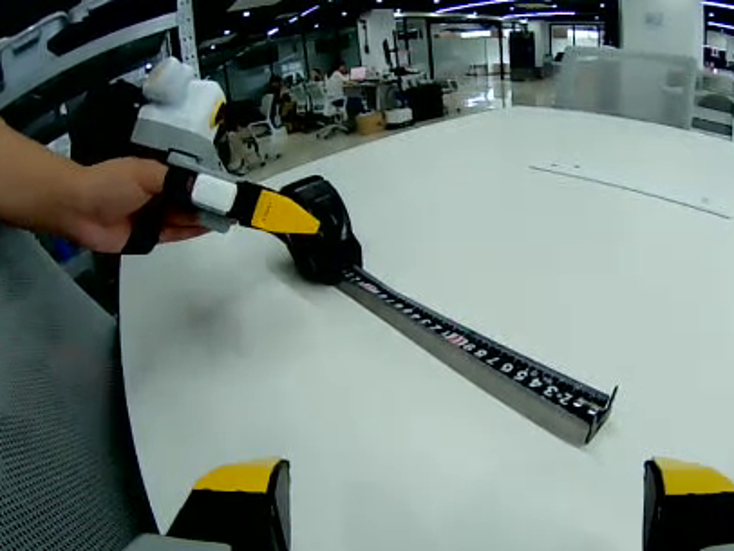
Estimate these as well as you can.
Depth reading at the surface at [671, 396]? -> around 15.9 centimeters
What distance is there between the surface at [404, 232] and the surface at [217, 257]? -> around 23.6 centimeters
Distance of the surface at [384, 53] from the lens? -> around 568.5 centimeters
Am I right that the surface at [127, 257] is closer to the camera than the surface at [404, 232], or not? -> nope
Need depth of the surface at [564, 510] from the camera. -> around 13.2 centimeters
